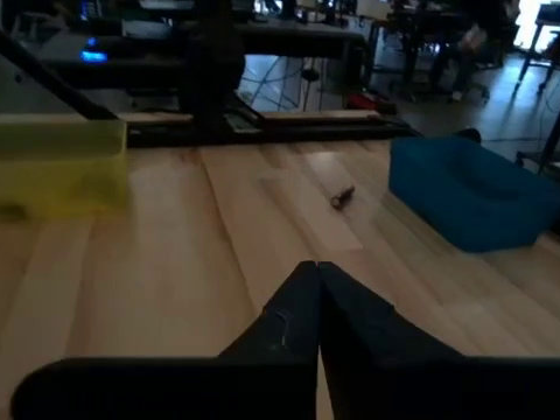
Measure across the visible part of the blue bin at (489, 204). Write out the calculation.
Actual span ≈ 18.9 cm
Edges: (390, 158), (540, 231)
Span in the image = √((540 − 390)² + (231 − 158)²) = 167 px
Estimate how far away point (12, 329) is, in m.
0.273
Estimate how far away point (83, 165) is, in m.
0.380
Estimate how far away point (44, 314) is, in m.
0.287
